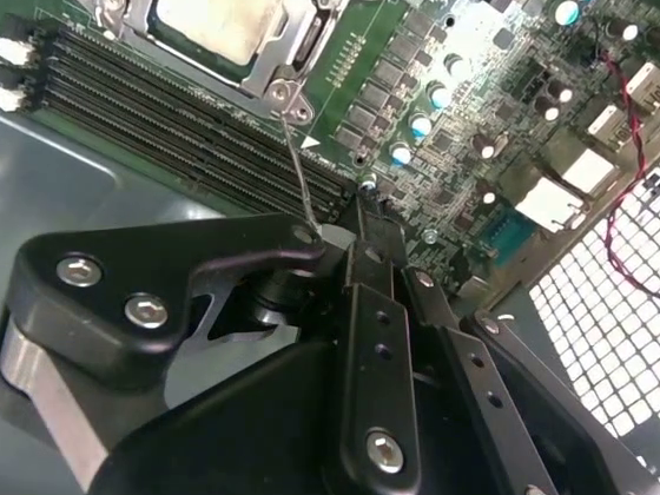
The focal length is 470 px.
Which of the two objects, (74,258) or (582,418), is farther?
(582,418)

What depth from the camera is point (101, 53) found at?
187 millimetres

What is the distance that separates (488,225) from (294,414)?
177mm

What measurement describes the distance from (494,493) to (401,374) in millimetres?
22

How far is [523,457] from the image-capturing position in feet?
0.234

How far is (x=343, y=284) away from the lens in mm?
104

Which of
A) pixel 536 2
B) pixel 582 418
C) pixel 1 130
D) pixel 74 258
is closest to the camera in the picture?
pixel 74 258

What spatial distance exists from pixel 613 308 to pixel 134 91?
0.659 ft

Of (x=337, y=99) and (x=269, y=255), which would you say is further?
(x=337, y=99)

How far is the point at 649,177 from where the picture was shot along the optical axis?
6.52 inches

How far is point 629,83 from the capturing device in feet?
0.562

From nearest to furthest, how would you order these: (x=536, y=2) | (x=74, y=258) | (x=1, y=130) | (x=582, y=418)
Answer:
(x=74, y=258) → (x=582, y=418) → (x=536, y=2) → (x=1, y=130)

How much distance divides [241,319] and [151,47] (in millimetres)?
133

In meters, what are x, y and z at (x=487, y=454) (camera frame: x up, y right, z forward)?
(-0.031, 0.024, 0.070)

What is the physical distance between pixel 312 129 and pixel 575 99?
0.357ft

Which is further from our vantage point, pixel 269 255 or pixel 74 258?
pixel 269 255

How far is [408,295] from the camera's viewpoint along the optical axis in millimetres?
115

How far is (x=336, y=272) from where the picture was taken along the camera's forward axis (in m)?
0.115

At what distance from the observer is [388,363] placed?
0.080 meters

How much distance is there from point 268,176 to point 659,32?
0.164 meters

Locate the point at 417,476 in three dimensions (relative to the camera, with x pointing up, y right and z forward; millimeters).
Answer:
(-30, 12, 61)

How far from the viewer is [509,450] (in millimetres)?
71

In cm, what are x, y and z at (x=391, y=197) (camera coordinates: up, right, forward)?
(2.3, 2.9, 21.8)
